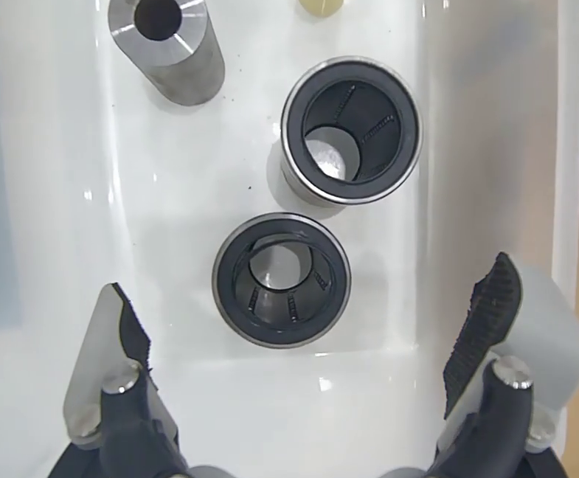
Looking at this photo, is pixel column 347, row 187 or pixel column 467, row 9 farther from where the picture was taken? Pixel column 467, row 9.
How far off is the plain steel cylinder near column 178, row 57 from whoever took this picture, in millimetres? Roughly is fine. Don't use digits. One hundred forty-seven millimetres.
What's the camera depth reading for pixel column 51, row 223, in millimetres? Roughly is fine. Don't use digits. One hundred eighty-nine millimetres.
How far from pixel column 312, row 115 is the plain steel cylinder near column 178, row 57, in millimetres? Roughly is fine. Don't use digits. Fifty-seven millimetres.
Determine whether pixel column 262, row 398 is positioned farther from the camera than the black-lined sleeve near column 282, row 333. Yes.
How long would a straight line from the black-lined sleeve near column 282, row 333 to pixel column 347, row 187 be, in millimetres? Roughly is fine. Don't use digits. Sixty-one millimetres.
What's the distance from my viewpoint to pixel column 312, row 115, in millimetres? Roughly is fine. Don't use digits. One hundred fifty millimetres.
